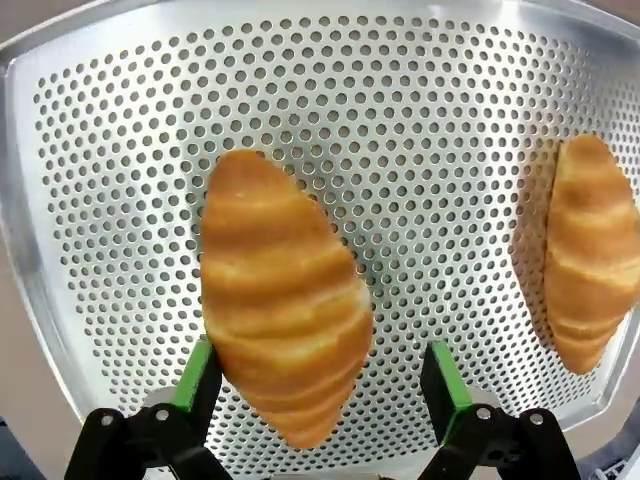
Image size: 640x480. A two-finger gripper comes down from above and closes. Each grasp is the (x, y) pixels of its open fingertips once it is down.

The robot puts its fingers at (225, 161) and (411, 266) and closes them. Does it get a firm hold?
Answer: No

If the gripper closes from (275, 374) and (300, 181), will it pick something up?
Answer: No

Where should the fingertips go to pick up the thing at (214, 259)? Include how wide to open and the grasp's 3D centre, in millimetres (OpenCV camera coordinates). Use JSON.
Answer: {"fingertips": [[187, 320], [390, 315]], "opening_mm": 89, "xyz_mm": [-14, 32, 153]}

